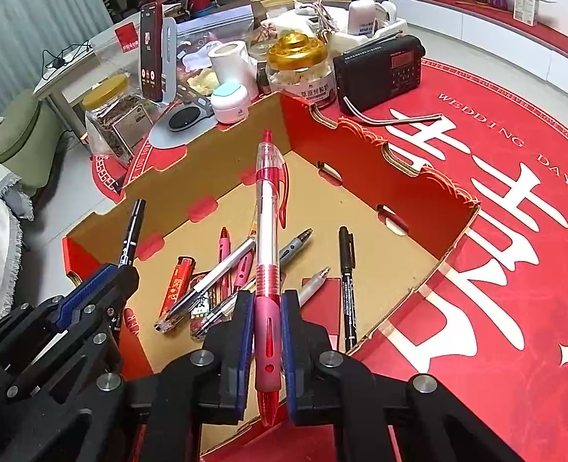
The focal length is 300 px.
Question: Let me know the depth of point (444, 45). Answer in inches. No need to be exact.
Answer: 51 in

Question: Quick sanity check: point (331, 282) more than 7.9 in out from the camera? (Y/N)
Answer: Y

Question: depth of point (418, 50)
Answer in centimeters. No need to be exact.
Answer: 37 cm

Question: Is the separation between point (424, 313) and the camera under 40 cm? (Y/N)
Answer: Y

